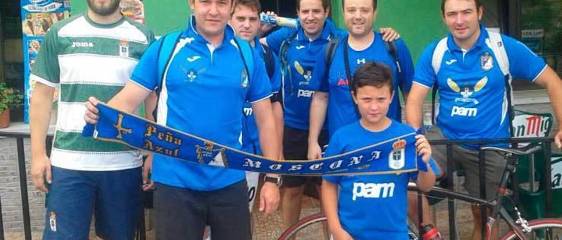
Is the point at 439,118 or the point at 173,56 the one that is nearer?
the point at 173,56

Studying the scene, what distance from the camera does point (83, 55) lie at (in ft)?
11.2

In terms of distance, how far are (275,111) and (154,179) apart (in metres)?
1.25

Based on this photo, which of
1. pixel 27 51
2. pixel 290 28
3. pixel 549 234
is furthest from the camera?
pixel 27 51

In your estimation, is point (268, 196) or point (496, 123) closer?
point (268, 196)

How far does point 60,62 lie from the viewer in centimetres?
345

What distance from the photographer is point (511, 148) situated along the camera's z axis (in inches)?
155

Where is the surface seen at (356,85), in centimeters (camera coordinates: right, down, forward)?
(38, -18, 340)

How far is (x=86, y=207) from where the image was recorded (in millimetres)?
3506

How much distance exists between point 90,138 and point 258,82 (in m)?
0.91

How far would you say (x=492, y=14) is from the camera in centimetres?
691

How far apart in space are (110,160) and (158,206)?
419mm

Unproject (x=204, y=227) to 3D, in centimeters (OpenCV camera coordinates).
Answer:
(-38, 54, 334)

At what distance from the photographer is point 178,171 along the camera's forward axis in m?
3.25

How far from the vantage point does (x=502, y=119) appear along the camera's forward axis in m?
4.18

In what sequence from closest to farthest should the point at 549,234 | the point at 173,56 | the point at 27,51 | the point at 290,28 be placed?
the point at 173,56 < the point at 549,234 < the point at 290,28 < the point at 27,51

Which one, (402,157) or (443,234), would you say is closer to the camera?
(402,157)

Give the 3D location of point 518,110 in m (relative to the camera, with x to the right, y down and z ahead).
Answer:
(2.12, -0.08, 6.01)

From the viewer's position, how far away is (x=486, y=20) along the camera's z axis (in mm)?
6887

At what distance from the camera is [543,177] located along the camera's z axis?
429 centimetres

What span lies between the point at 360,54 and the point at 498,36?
2.89 feet

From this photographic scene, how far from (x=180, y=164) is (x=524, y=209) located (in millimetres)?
2564

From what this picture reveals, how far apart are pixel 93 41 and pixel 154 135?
629 mm
